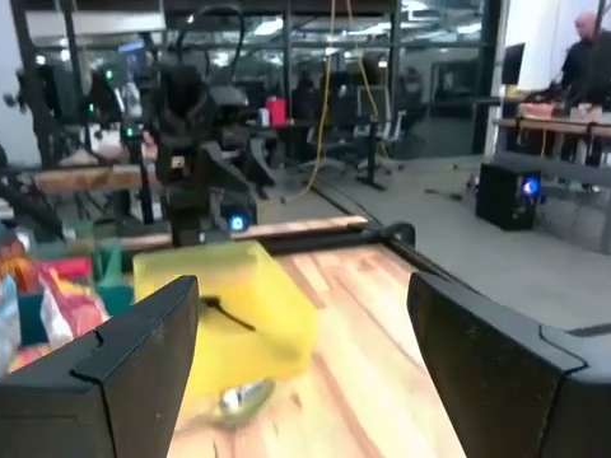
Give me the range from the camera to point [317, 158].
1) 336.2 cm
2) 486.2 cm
2
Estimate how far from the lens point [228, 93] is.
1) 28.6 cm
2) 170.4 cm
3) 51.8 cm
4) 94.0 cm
3
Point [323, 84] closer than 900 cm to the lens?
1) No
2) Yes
2
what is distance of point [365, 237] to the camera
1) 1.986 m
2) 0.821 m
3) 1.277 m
2
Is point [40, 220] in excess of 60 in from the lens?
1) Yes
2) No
2
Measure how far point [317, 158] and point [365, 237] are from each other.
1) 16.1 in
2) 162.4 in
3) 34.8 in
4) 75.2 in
2
